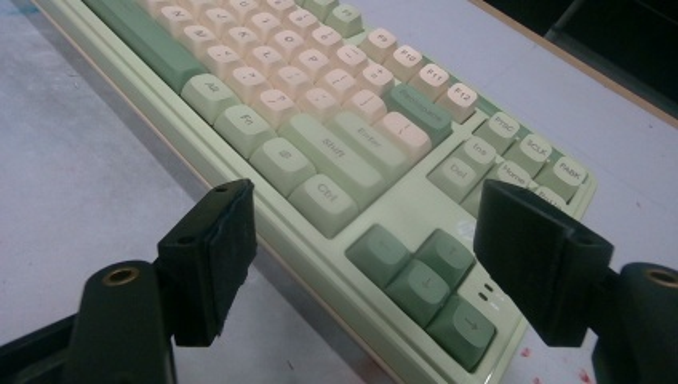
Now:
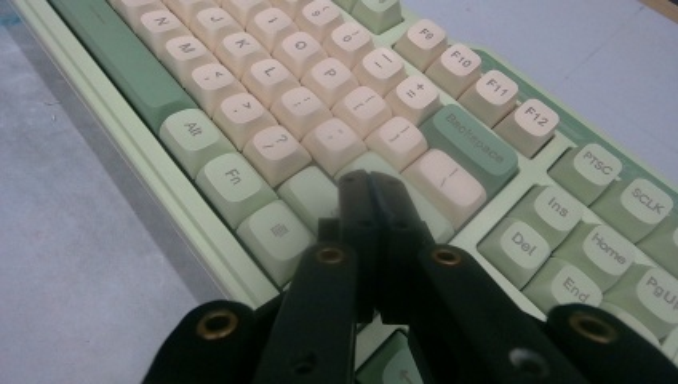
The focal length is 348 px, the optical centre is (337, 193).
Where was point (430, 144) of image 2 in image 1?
[389, 109]
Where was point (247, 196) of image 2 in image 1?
[258, 131]
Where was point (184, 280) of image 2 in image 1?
hidden
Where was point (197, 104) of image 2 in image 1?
[211, 73]
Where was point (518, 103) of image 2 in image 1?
[450, 86]
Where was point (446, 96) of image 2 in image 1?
[399, 81]
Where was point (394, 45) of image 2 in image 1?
[358, 45]
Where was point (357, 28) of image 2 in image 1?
[330, 30]
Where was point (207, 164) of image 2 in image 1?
[225, 109]
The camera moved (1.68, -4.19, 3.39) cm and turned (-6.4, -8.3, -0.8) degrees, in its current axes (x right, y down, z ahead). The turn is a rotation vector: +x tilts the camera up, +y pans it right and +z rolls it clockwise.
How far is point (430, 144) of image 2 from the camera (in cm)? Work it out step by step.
Match in image 1: (389, 109)
Lens distortion: small
Without the rotation = (389, 109) rotated by (6.4, 8.3, 0.8) degrees = (446, 64)
Shift in y = 64 - 144 = -80 px
Pixels from centre = 64 - 193 = -129 px
Depth = (focal length × move down - pixels from centre × move ahead) / shift = (348 × (-4.19) - (-129) × 3.39) / (-80) = (-1458.12 - (-437.31)) / (-80) = -1020.81 / (-80) = 12.8 cm
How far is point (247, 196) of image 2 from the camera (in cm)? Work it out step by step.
Match in image 1: (258, 131)
Lens distortion: small
Without the rotation = (258, 131) rotated by (6.4, 8.3, 0.8) degrees = (309, 91)
Shift in y = 91 - 196 = -105 px
Pixels from centre = 91 - 193 = -102 px
Depth = (focal length × move down - pixels from centre × move ahead) / shift = (348 × (-4.19) - (-102) × 3.39) / (-105) = (-1458.12 - (-345.78)) / (-105) = -1112.34 / (-105) = 10.6 cm
